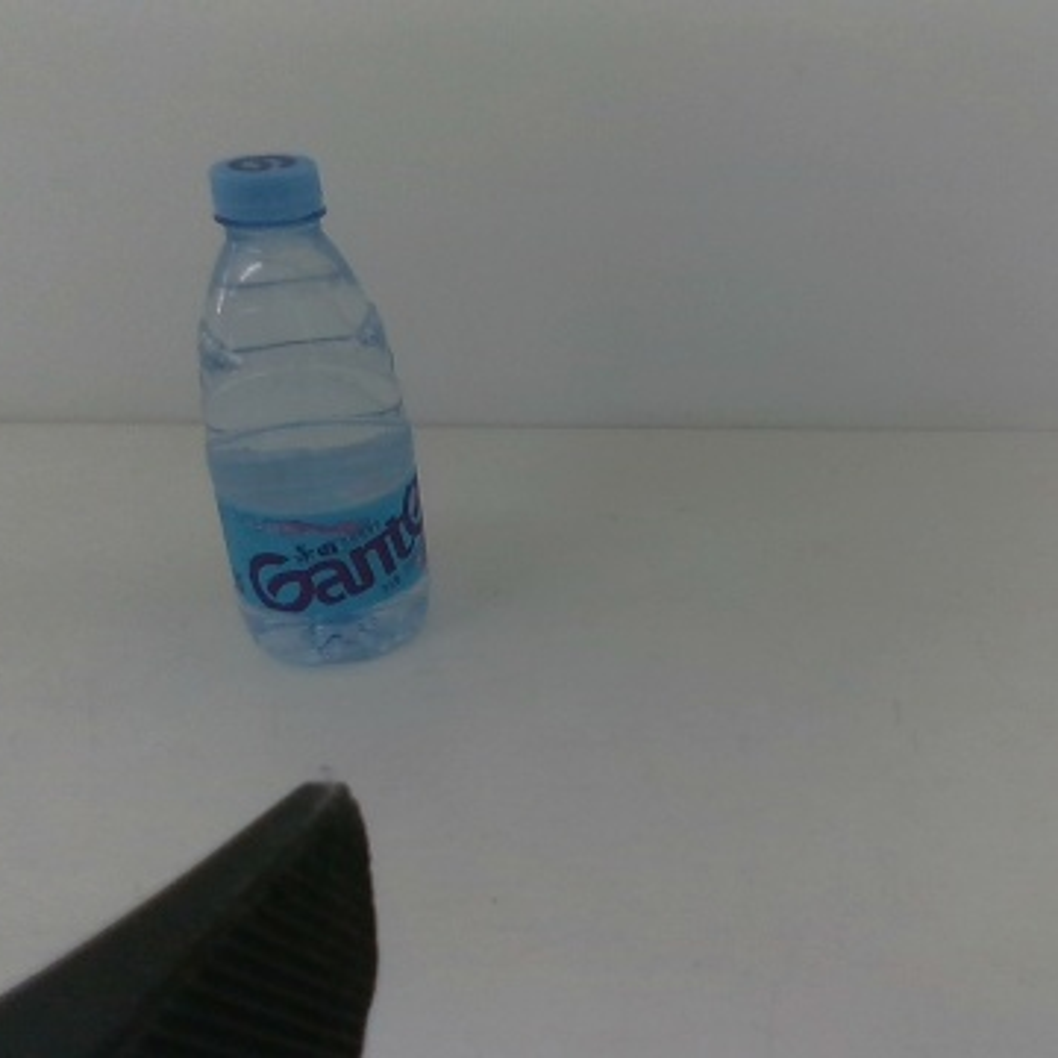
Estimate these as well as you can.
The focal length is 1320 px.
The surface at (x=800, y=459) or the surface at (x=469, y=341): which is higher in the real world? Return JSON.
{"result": "surface at (x=469, y=341)"}
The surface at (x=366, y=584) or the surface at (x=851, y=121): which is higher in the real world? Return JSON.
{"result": "surface at (x=851, y=121)"}
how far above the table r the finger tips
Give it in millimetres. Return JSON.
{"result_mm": 169}
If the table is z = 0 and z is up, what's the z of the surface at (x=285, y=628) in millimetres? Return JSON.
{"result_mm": 17}
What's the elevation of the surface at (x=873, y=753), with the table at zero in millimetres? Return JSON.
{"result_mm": 0}
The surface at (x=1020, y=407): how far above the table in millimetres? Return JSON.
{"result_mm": 16}
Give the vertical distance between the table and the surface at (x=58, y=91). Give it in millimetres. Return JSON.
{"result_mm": 157}
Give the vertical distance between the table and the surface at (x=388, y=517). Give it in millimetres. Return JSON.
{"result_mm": 51}
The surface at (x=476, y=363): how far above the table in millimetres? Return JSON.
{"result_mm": 34}
